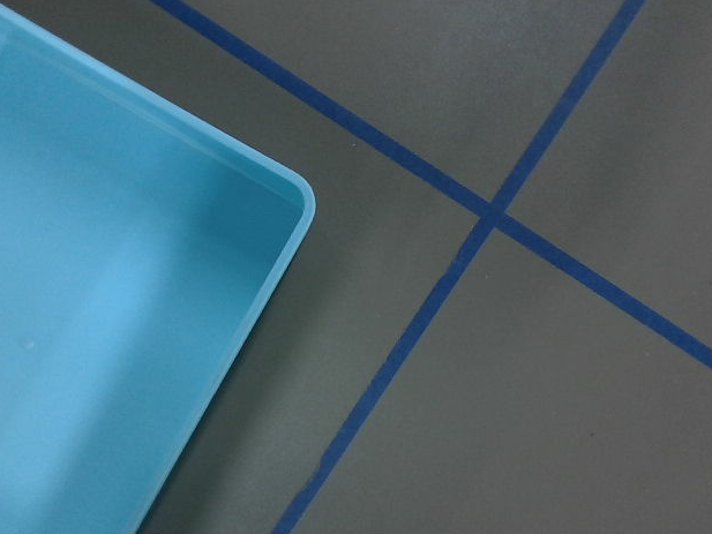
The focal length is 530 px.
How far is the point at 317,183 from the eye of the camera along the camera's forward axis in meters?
0.32

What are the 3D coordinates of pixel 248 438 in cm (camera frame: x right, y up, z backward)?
(-6.6, -10.6, -32.6)

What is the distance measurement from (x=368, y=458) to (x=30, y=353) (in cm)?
21.5

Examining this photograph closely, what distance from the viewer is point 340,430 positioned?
327 mm

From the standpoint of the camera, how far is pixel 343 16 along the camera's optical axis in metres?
0.32

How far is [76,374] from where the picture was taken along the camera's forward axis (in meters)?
0.32

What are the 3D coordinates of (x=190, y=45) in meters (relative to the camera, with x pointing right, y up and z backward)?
(-0.099, 0.133, -0.319)

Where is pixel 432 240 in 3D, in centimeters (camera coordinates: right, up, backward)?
(4.6, 1.6, -32.3)

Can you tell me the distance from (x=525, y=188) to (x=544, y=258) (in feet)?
0.14

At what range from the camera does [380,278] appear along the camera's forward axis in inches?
12.75

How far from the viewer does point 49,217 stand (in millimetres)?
319

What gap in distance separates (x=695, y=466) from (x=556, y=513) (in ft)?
0.30

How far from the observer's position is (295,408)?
1.069 feet

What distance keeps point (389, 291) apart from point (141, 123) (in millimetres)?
179

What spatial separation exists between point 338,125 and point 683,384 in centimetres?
26.5

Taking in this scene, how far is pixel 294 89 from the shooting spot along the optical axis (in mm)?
320

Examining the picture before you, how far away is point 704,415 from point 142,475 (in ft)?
1.14

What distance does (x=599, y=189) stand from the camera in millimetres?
322
